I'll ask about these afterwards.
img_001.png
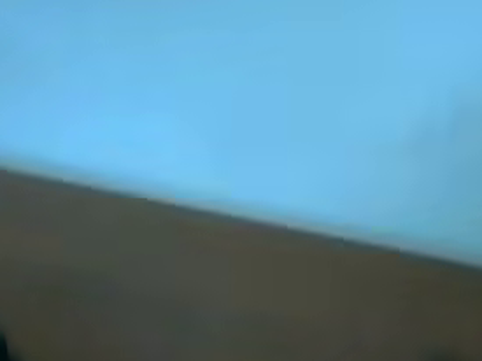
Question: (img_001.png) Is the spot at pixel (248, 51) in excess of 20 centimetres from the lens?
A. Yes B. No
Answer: A

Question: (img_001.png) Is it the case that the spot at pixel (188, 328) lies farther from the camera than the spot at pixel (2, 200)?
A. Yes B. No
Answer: B

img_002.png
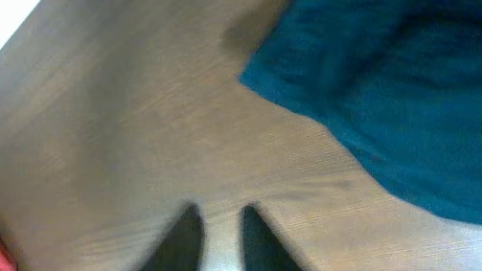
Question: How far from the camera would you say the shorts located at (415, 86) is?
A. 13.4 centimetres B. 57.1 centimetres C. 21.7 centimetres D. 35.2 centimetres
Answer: C

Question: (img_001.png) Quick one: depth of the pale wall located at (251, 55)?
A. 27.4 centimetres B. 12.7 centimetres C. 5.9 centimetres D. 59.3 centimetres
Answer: D

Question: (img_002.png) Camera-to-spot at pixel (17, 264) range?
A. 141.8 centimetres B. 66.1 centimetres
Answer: B

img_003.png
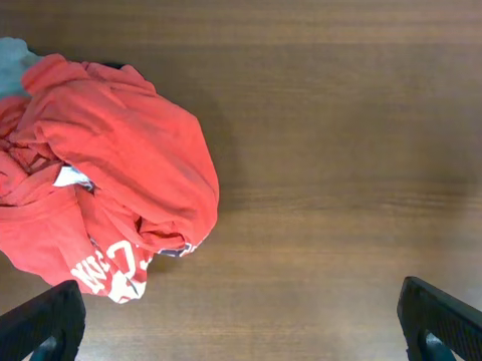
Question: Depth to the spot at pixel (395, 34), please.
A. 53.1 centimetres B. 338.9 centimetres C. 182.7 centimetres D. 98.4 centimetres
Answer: A

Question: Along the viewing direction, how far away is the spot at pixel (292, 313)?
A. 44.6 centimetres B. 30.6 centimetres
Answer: A

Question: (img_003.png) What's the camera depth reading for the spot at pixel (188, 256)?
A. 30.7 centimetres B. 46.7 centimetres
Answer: B

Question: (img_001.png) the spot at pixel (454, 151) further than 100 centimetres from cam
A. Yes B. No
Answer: B

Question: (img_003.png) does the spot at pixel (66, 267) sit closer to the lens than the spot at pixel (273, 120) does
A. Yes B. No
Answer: A

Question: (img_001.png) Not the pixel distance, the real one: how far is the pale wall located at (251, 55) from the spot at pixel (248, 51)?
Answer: 0.5 centimetres

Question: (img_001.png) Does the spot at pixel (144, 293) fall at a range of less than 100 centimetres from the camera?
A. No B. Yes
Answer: B

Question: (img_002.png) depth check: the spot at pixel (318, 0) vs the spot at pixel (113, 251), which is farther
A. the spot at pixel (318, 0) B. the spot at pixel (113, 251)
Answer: B

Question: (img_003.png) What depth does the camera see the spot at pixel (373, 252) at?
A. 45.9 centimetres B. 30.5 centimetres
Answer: A

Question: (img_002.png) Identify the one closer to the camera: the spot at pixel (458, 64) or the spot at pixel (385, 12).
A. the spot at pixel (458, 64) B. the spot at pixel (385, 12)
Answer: A

